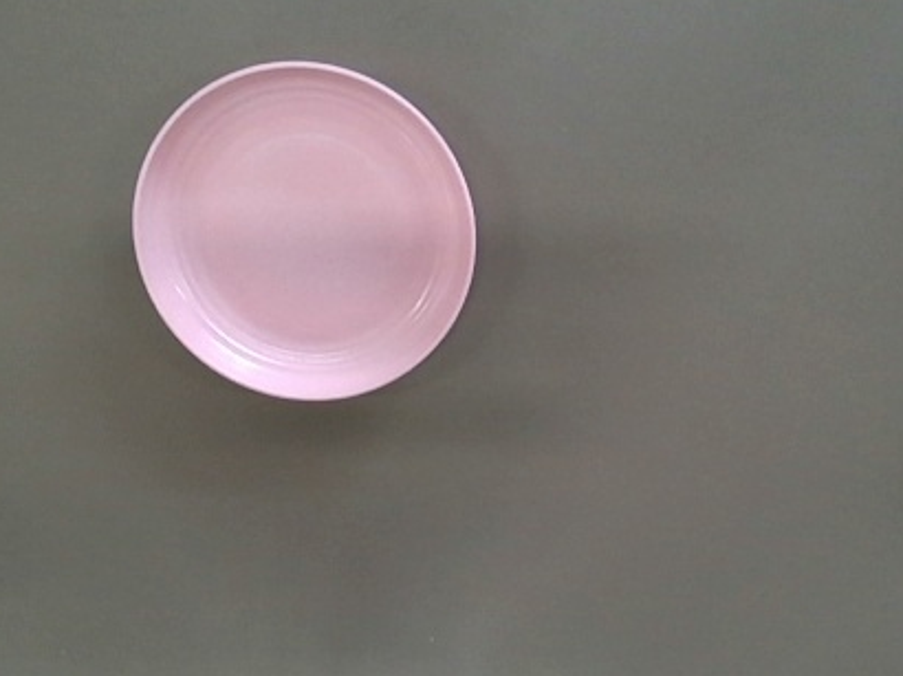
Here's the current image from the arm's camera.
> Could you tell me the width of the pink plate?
7.7in.
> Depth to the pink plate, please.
20.2in.
